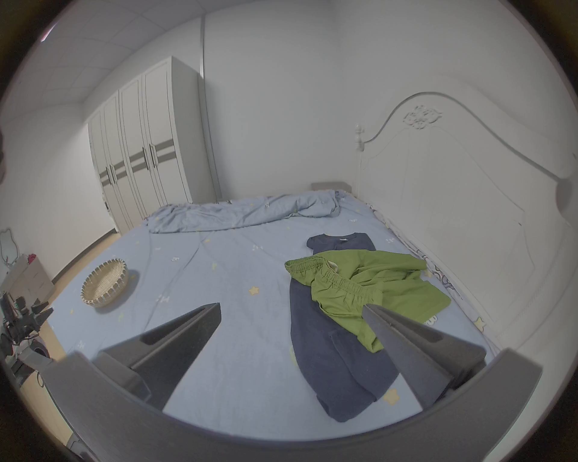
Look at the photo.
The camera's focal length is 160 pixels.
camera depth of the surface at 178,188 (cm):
130.5
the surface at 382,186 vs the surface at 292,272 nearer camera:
surface at 292,272
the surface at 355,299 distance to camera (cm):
33.5
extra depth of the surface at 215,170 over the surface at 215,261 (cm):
110.5
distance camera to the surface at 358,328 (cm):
28.5
